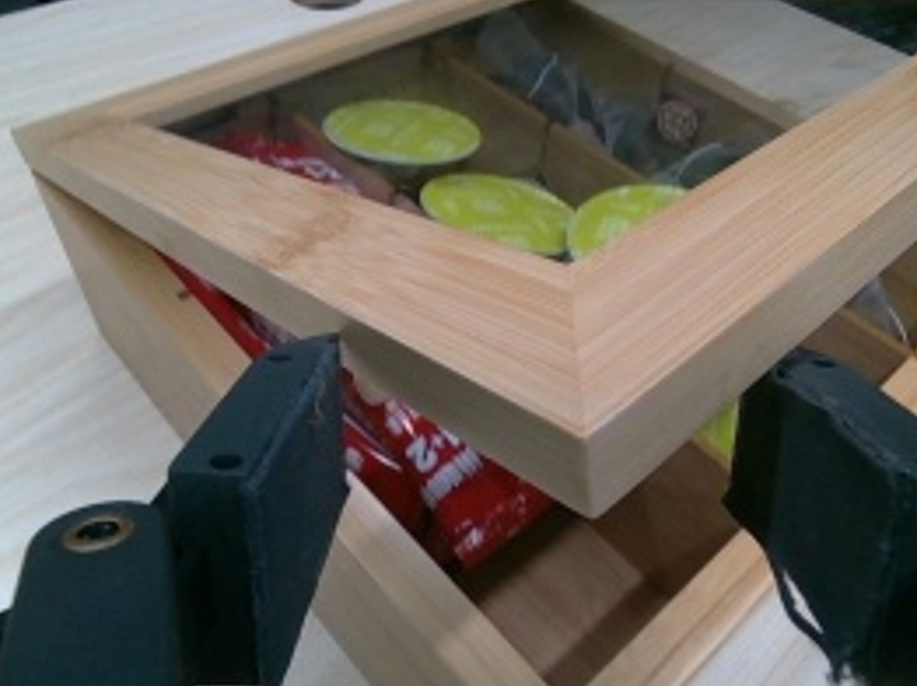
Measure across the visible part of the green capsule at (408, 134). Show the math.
Real size ≈ 5.0 cm
Edges: (332, 116), (474, 151)
Apparent size = √((474 − 332)² + (151 − 116)²) = 146 px
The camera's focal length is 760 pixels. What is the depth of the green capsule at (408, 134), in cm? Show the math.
Distance = focal length × real size / apparent size = 760 × 5.0 / 146 = 26.0 cm
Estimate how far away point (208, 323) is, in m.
0.192
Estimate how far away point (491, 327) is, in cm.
9.2
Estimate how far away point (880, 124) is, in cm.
12.8
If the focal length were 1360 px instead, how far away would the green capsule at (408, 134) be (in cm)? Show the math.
Distance = focal length × real size / apparent size = 1360 × 5.0 / 146 = 46.6 cm
